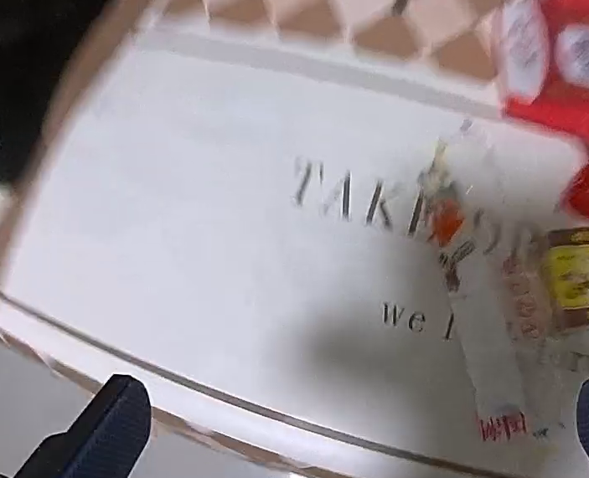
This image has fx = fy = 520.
[INFO] depth at the point at 410,80: 33 cm.
[INFO] measured depth of the point at 144,3: 39 cm.
[INFO] line length the point at 144,3 to the point at 108,302: 25 cm.
[INFO] est. distance the point at 475,258 to the point at 204,360: 17 cm.
[INFO] distance from camera to the point at 144,19: 38 cm.
[INFO] the point at 505,125 depth from viewpoint: 31 cm.
[INFO] est. distance the point at 410,80 to the point at 144,19: 22 cm.
